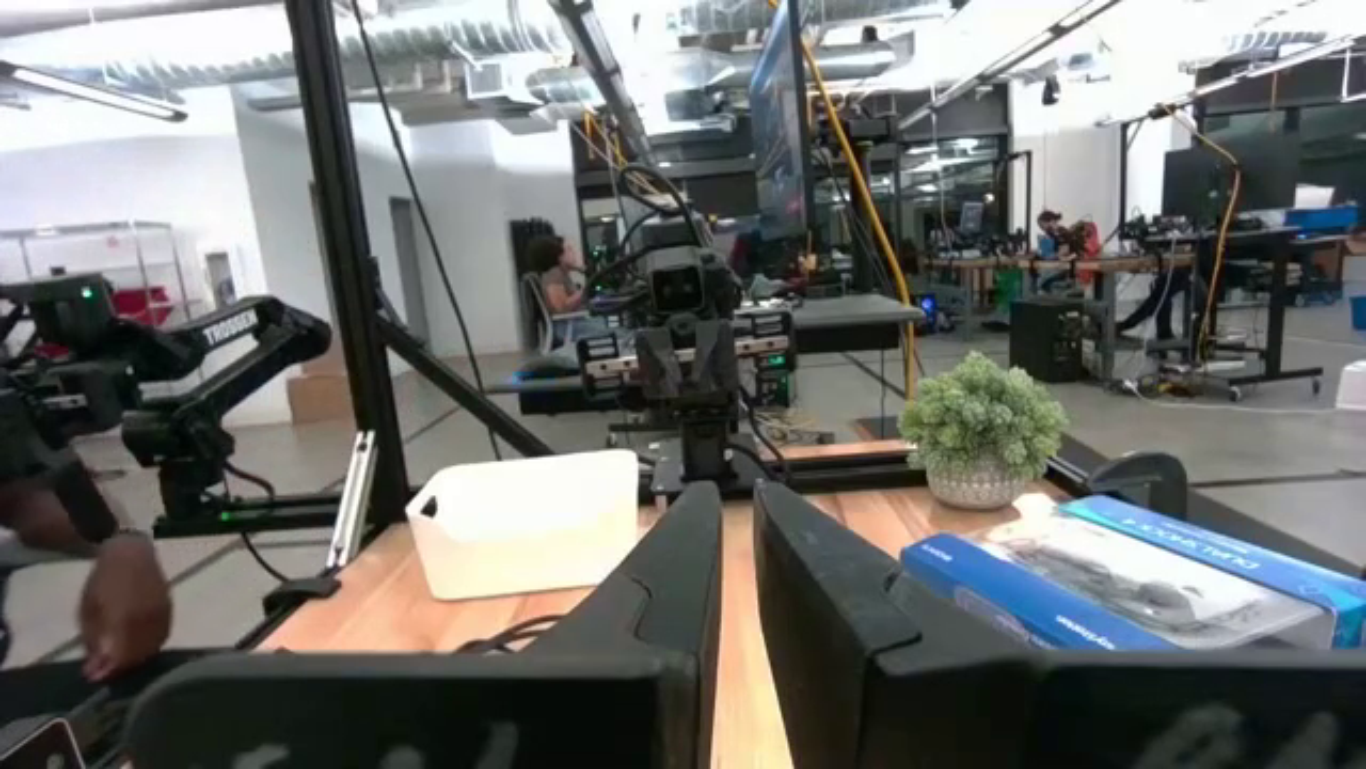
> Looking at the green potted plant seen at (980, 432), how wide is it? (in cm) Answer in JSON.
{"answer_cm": 13.6}
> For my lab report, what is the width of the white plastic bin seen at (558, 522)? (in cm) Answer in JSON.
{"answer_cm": 18.5}
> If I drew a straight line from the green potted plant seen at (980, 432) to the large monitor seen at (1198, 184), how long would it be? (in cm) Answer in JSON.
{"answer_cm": 456.5}
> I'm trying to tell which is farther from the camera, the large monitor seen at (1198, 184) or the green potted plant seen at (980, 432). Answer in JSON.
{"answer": "large monitor"}
